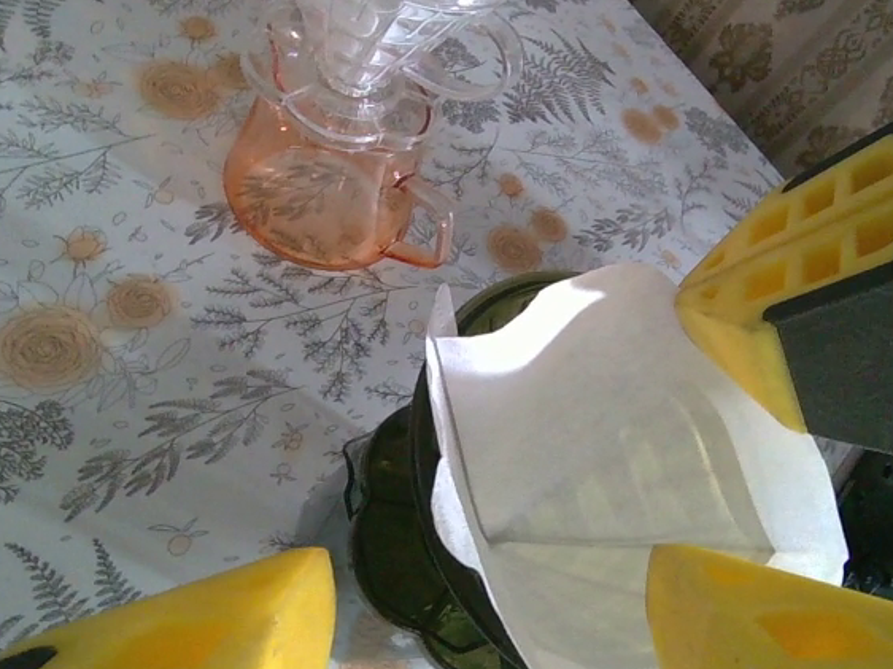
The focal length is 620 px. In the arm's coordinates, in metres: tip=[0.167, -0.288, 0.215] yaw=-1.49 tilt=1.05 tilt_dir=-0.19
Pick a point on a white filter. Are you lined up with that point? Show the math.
White filter: pixel (599, 442)
Going straight down, the gripper lands at: (282, 664)
Offset right in the image ~ 0.037 m
Offset up in the image ~ 0.035 m
Image right, in the arm's axes = (cos(yaw), sin(yaw)) = (cos(-1.49), sin(-1.49)) = (0.081, -0.997)
Image up, in the arm's axes = (-sin(yaw), cos(yaw)) = (0.997, 0.081)
Move = offset right * image right + offset up * image up = 0.037 * (0.081, -0.997) + 0.035 * (0.997, 0.081) = (0.038, -0.034) m
New position = tip + move = (0.167, -0.288) + (0.038, -0.034) = (0.205, -0.322) m
Length of the move = sqrt(0.038**2 + (-0.034)**2) = 0.051 m
Lined up (within 0.02 m)? 0.051 >= 0.02, so no
